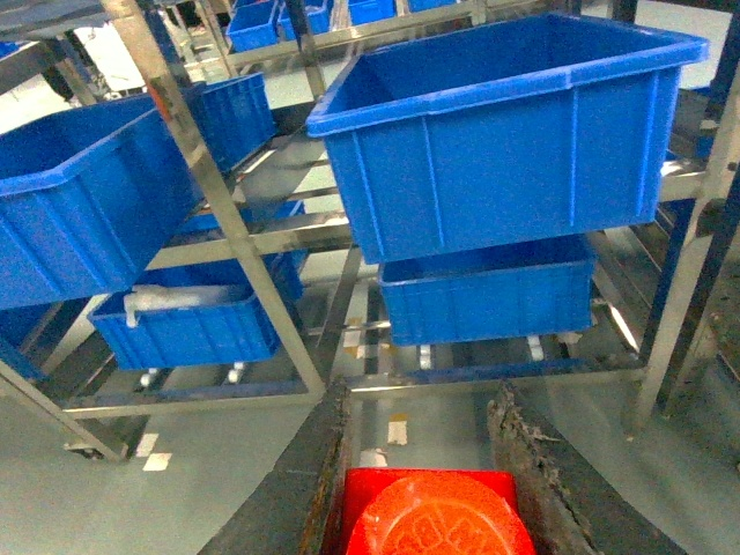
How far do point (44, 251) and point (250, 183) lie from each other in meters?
0.309

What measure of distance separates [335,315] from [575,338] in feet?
2.096

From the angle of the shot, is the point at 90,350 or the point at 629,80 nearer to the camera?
the point at 629,80

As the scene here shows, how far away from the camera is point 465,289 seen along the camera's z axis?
37.01 inches

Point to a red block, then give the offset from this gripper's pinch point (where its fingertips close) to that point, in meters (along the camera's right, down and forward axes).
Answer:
[434,515], offset (0.000, 0.013, -0.029)

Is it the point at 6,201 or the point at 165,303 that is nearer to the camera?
the point at 6,201

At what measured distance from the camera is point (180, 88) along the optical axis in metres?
0.565

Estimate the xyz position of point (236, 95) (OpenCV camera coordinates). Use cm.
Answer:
(-34.1, -45.5, 109.1)

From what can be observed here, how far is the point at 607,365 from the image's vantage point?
895 mm

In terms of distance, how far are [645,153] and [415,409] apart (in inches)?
36.53

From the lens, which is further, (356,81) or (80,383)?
(80,383)

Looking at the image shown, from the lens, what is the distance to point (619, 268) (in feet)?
3.660

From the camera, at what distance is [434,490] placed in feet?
0.247

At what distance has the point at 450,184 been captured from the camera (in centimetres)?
46.9

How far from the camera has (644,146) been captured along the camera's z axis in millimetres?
435

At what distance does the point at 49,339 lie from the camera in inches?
44.77

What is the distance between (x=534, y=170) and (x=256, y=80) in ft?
3.144

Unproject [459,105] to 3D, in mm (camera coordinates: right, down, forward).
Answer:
(72, -163, 414)
